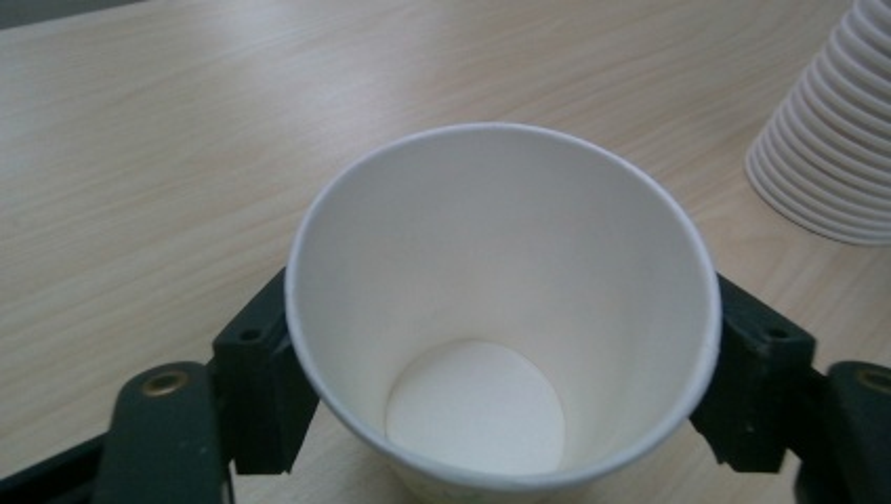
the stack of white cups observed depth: 17.9 cm
